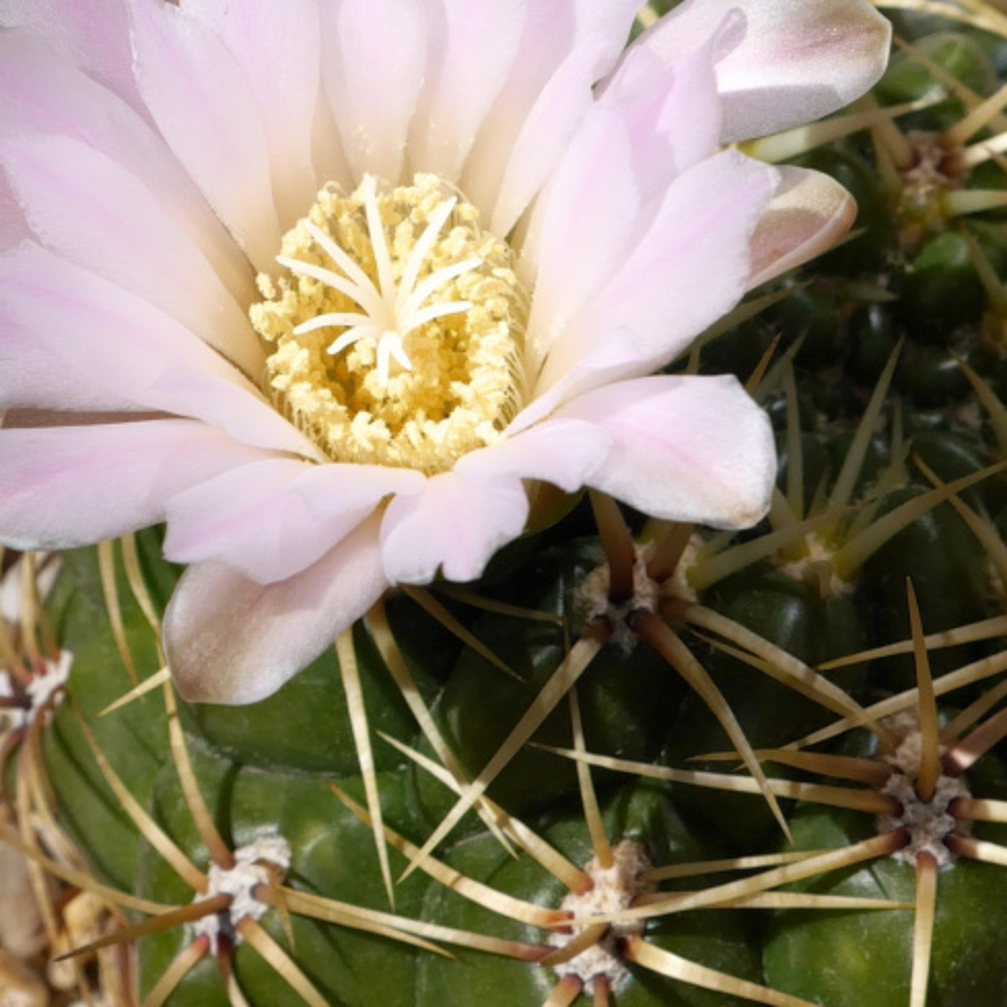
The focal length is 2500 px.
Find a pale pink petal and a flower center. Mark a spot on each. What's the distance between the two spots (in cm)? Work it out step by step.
Pale pink petal: pixel (583, 5), depth ~ 15.2 cm
Flower center: pixel (394, 326), depth ~ 16.6 cm
Gap across the image ~ 2.2 cm
Depth gap = 16.6 - 15.2 = 1.4 cm
Total distance = sqrt(gap across the image**2 + depth gap**2) = sqrt(2.2**2 + 1.4**2) = 2.6 cm
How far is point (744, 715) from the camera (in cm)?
16.5
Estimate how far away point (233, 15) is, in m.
0.152
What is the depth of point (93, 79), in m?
0.151
